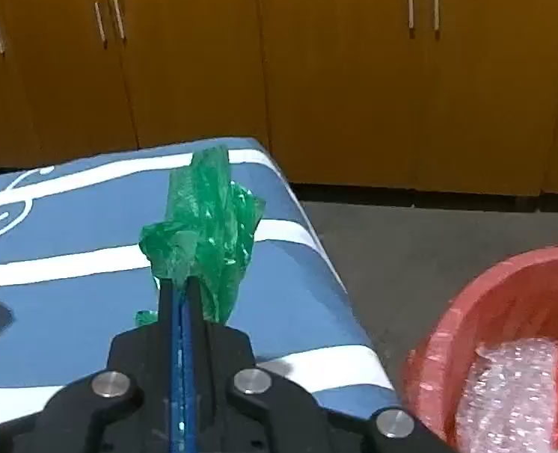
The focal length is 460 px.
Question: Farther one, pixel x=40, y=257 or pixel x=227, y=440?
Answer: pixel x=40, y=257

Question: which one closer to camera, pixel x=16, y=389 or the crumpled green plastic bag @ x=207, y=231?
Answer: the crumpled green plastic bag @ x=207, y=231

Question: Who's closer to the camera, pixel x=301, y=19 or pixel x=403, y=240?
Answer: pixel x=301, y=19

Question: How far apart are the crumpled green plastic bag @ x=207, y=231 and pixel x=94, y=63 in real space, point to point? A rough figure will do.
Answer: 1.15 m

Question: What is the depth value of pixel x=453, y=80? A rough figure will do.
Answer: 0.99 m

